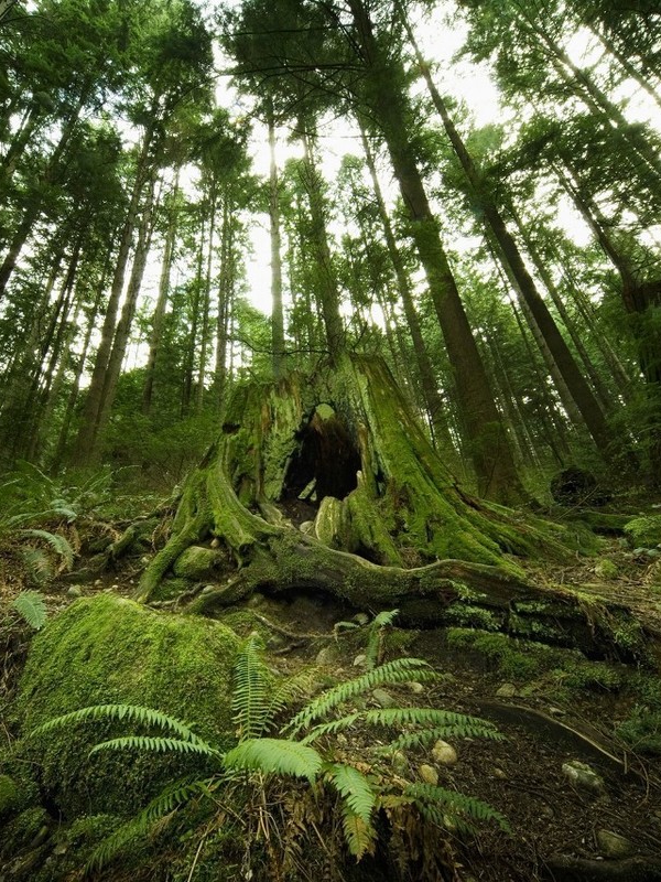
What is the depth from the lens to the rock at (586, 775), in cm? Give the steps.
Opposite edges: (562, 764), (605, 790)
Actual size across the line of sight ~ 20.3 cm
Size in pixels = sqrt((605 - 562)**2 + (790 - 764)**2) = 50 px
Focal length ~ 440 px
Distance from the camera = focal length * actual size / size in pixels = 440 * 20.3 / 50 = 178.6 cm
